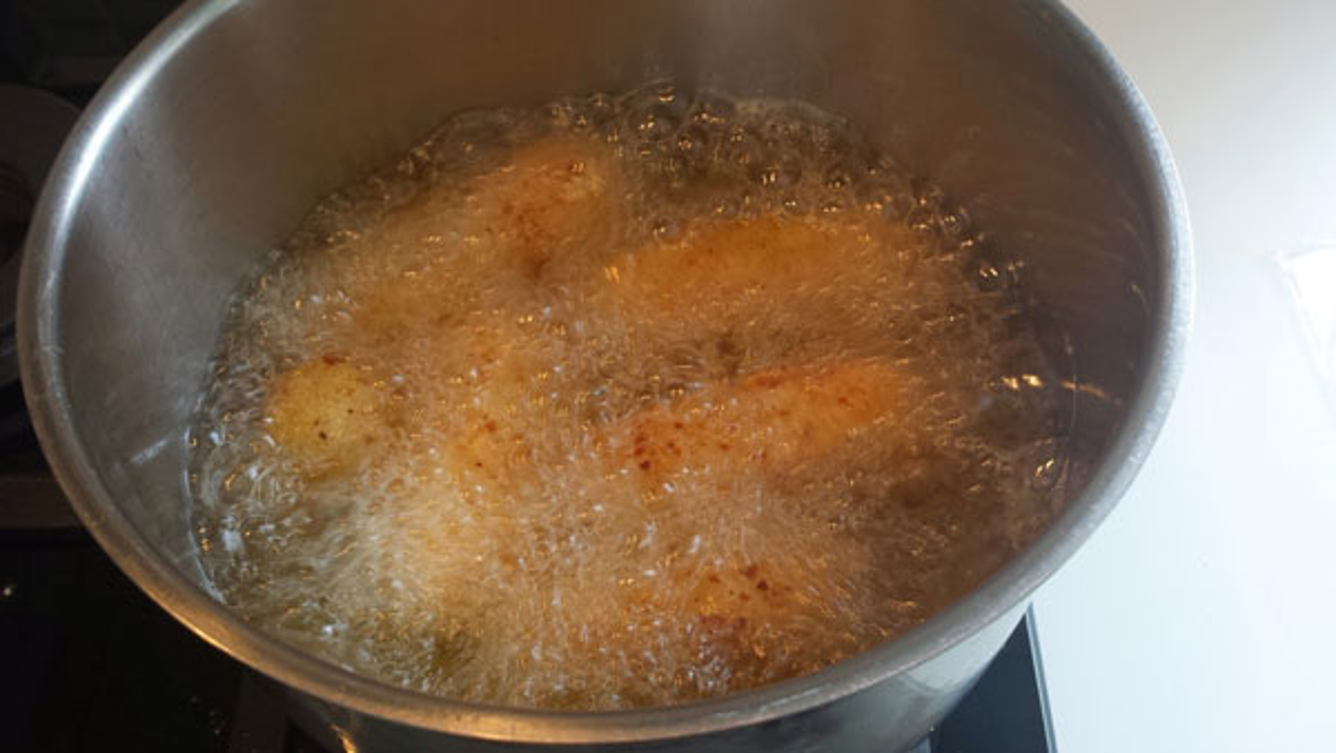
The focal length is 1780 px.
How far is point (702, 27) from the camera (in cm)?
50.7
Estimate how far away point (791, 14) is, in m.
0.49
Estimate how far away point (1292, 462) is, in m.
0.48
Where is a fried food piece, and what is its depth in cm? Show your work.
Location: (751, 270)
Edge pixels: (608, 290), (902, 241)
Size in the image = sqrt((902 - 608)^2 + (290 - 241)^2) = 298 px
True size ≈ 8.0 cm
Distance from the camera = focal length * true size / size in the image = 1780 * 8.0 / 298 = 47.8 cm
